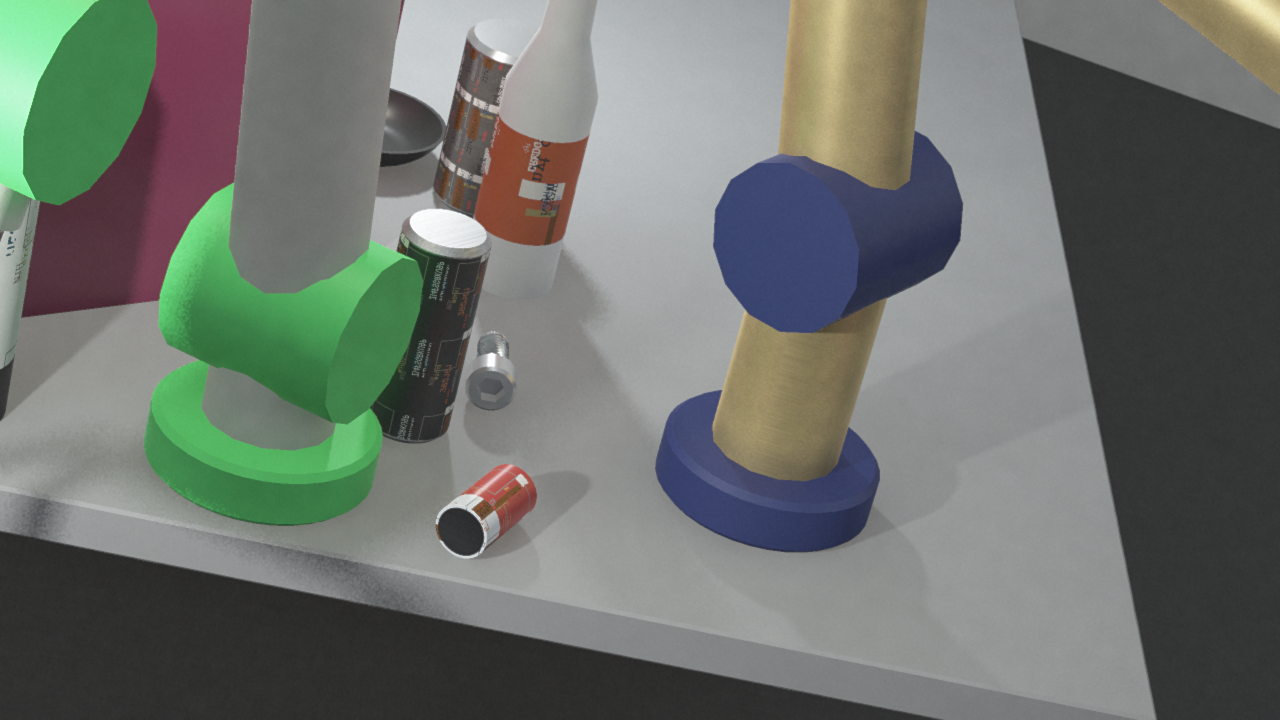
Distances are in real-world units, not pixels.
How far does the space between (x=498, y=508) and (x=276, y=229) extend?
21.3 cm

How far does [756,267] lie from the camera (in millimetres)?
1968

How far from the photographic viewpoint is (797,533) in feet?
6.630

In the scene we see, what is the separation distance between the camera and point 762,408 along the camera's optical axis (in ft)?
6.610

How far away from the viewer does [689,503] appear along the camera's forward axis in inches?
79.99

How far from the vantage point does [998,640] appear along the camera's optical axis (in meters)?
2.001

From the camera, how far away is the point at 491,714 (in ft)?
11.083

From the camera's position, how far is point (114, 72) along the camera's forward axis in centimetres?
151.8

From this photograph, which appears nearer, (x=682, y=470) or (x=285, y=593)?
(x=682, y=470)

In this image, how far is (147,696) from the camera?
3276mm

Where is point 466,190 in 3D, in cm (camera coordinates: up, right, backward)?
(11.3, -11.5, -229.3)

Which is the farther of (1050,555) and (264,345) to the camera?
(1050,555)

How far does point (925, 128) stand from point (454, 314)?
700 millimetres

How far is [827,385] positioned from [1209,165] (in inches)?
119.06

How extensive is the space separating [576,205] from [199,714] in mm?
1082

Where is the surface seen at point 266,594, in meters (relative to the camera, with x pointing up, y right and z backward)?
(-0.236, -0.375, -3.467)

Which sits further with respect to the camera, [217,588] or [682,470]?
[217,588]
